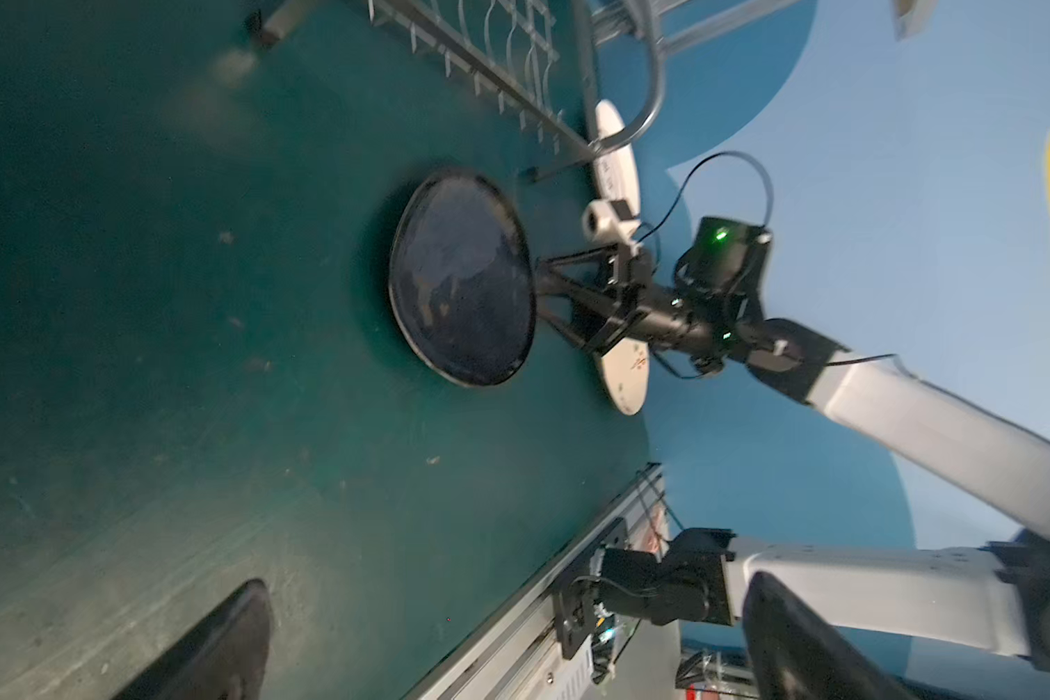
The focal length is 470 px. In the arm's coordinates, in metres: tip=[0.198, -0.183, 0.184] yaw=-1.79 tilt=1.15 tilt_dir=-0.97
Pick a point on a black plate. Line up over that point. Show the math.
Black plate: at (459, 272)
Spot straight below the gripper: (132, 537)
Offset right in the picture ≈ 0.187 m
Offset up in the picture ≈ 0.162 m
Picture right, in the arm's axes = (cos(yaw), sin(yaw)) = (cos(-1.79), sin(-1.79)) = (-0.217, -0.976)
Picture up, in the arm's axes = (-sin(yaw), cos(yaw)) = (0.976, -0.217)
Move = offset right × picture right + offset up × picture up = 0.187 × (-0.217, -0.976) + 0.162 × (0.976, -0.217) = (0.118, -0.218) m
New position = tip + move = (0.198, -0.183) + (0.118, -0.218) = (0.316, -0.401) m
Length of the move = √(0.118² + (-0.218)²) = 0.248 m
Lined up to begin with (within 0.02 m)? 0.248 ≥ 0.02, so no
